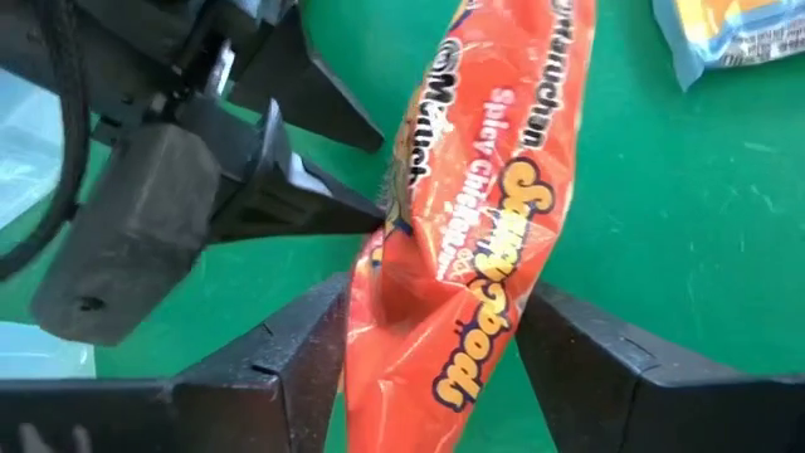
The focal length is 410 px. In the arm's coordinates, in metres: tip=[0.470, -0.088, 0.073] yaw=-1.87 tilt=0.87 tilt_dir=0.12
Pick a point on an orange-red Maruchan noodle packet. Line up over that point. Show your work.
Orange-red Maruchan noodle packet: at (484, 189)
Going straight down, the gripper lands at: (439, 295)
Gap right in the picture: about 0.018 m
Gap up in the picture: about 0.018 m
Picture right, in the arm's axes = (cos(yaw), sin(yaw)) = (cos(-1.87), sin(-1.87)) = (-0.295, -0.956)
Picture up, in the arm's axes = (-sin(yaw), cos(yaw)) = (0.956, -0.295)
Move = gap right * picture right + gap up * picture up = 0.018 * (-0.295, -0.956) + 0.018 * (0.956, -0.295) = (0.012, -0.023) m
Goal = tip + move = (0.470, -0.088) + (0.012, -0.023) = (0.482, -0.111) m
Length of the move = sqrt(0.012^2 + (-0.023)^2) = 0.026 m
Lined up to begin with (within 0.02 m)? 0.026 >= 0.02, so no
